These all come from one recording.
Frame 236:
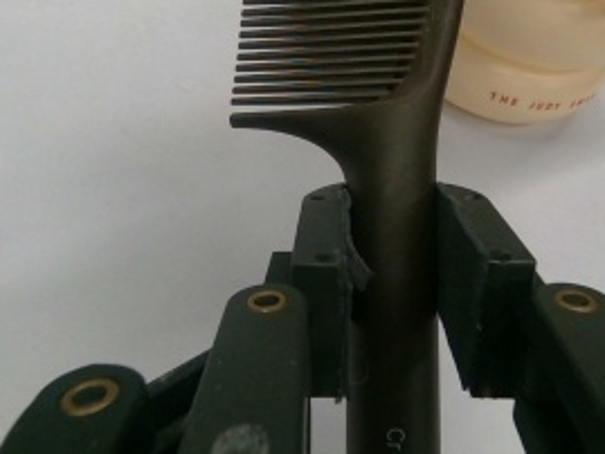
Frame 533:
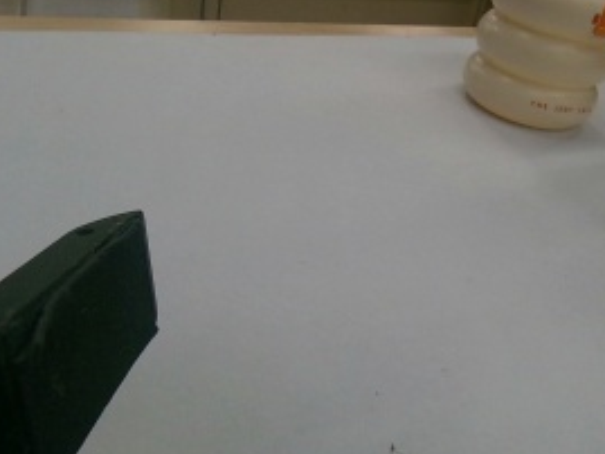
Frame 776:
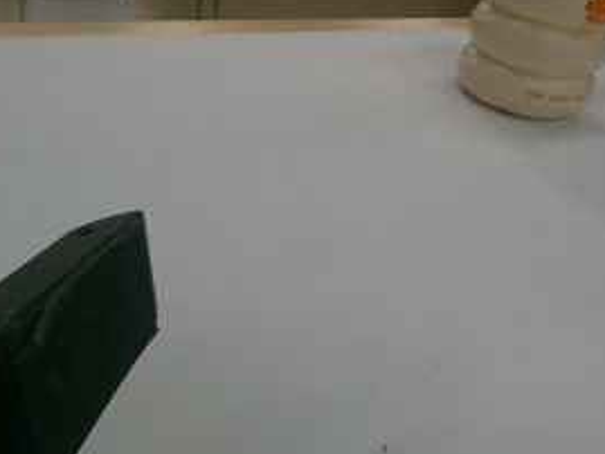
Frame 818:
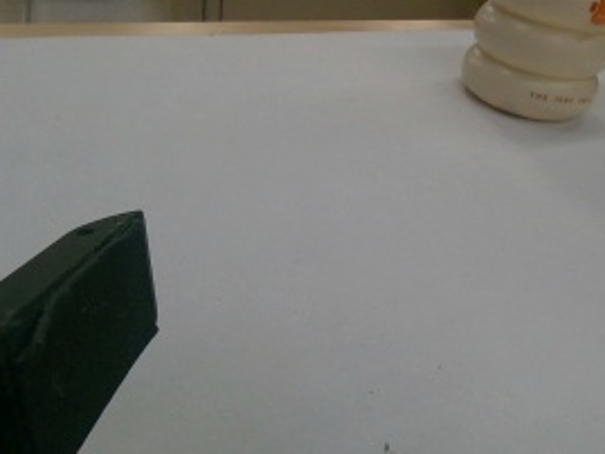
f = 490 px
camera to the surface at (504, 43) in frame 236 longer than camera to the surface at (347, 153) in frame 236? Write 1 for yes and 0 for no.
1
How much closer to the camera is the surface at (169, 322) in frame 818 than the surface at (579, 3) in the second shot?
11.1 centimeters.
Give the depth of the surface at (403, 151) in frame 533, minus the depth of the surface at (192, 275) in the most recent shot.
9.9 centimeters.
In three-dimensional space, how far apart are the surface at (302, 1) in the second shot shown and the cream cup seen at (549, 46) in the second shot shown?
Around 143.0 centimeters.
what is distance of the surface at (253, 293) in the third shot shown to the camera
Around 19.0 centimeters.
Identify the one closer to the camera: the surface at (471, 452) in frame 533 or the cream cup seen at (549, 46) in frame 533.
The surface at (471, 452) in frame 533.
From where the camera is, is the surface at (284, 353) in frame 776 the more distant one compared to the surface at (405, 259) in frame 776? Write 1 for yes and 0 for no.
0
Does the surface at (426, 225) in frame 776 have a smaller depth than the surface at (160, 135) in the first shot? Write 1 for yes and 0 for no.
0
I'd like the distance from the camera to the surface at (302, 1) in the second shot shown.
Around 159.0 centimeters.
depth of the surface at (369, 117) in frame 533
Around 32.7 centimeters.
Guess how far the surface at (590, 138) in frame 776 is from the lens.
Around 33.2 centimeters.
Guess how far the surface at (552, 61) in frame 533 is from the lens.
Around 31.3 centimeters.
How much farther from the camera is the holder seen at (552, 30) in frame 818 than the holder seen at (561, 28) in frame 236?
14.1 centimeters.
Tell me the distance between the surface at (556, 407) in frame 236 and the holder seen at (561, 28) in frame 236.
Around 14.9 centimeters.
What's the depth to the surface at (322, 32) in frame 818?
Around 49.0 centimeters.
